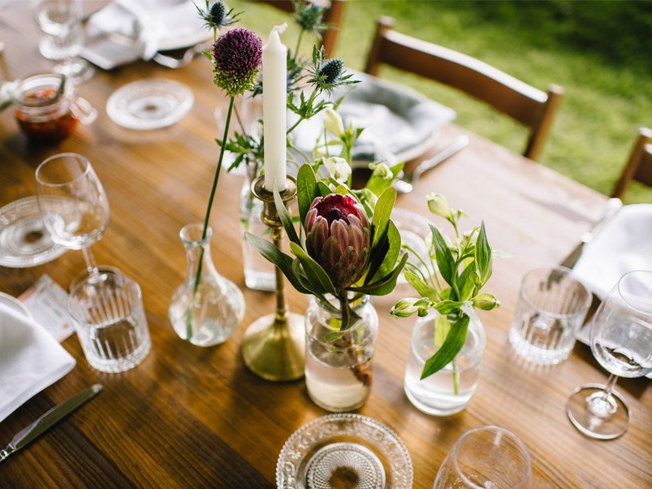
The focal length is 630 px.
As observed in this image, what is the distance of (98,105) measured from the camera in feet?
4.70

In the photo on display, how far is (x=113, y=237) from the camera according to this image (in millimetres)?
1140

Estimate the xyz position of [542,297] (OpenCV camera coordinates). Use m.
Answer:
(0.35, 0.09, 1.02)

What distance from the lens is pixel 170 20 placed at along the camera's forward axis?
5.22ft

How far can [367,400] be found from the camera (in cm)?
89

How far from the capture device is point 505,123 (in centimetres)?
274

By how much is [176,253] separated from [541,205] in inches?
27.1

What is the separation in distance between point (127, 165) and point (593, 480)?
3.29ft

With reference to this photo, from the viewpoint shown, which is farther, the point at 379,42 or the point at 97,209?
the point at 379,42

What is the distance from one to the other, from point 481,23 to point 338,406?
2.76 metres

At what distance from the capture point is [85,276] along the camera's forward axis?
1.03m

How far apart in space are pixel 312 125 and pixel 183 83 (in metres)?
0.41

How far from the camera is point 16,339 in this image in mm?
924

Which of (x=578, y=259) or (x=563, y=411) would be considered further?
(x=578, y=259)

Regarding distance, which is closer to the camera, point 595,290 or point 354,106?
point 595,290

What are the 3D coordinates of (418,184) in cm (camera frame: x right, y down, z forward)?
(18, -12, 125)

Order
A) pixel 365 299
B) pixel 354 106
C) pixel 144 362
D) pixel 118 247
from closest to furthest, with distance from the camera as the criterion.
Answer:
pixel 365 299 < pixel 144 362 < pixel 118 247 < pixel 354 106

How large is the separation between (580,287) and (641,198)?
1.61 meters

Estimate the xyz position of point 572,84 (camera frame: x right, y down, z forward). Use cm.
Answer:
(111, -73, 285)

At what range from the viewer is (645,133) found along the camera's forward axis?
3.98ft

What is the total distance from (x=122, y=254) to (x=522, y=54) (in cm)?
246

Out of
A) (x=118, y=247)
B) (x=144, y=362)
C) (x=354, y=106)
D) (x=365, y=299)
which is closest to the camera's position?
(x=365, y=299)

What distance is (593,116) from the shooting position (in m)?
2.71
